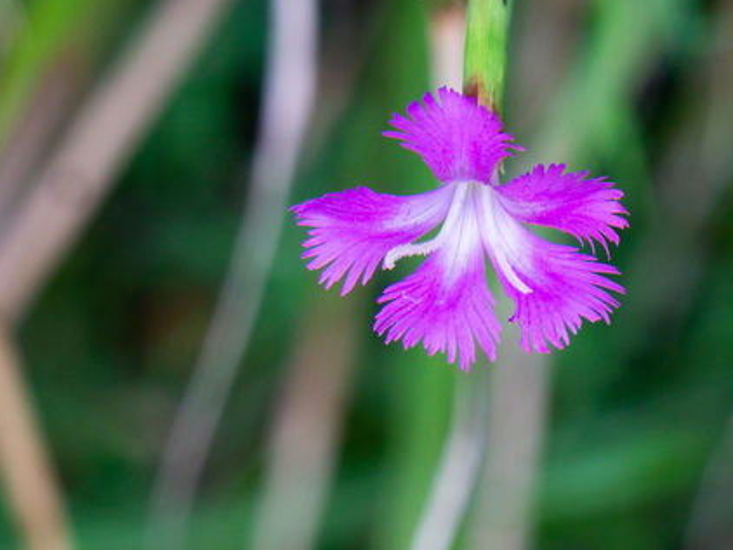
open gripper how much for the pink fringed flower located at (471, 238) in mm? 27
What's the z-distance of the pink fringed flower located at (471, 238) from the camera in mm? 191
